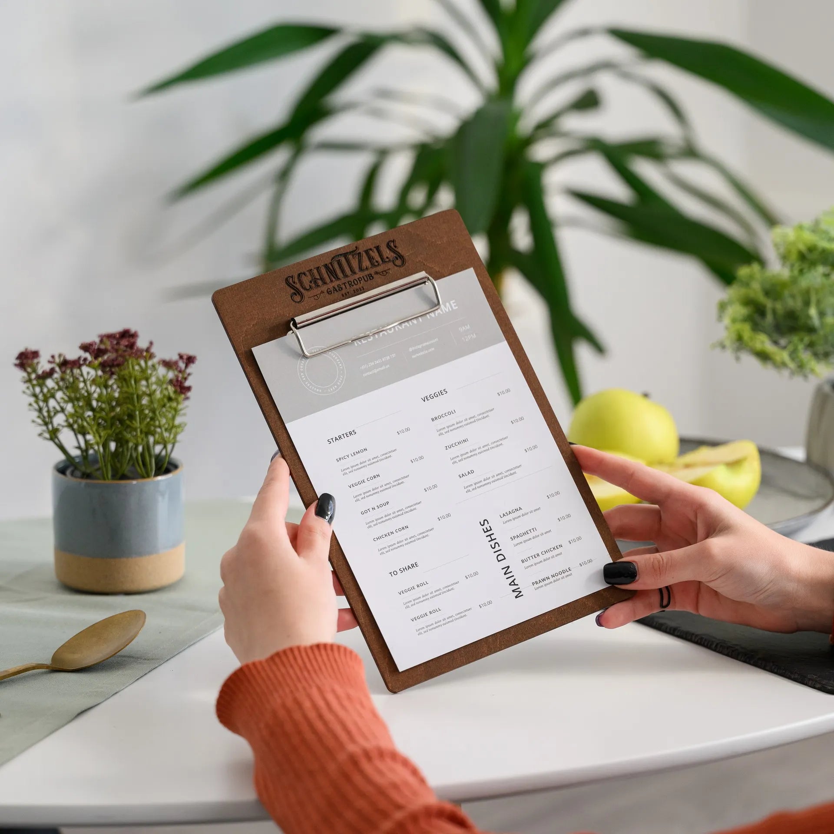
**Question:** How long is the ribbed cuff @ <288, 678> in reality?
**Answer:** 7.7 cm

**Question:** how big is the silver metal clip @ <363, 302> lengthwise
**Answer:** 9.1 cm

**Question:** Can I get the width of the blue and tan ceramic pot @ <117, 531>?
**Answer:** 8.9 cm

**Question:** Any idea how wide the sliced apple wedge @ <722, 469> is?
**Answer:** 3.9 cm

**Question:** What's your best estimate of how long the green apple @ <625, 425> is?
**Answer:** 8.7 cm

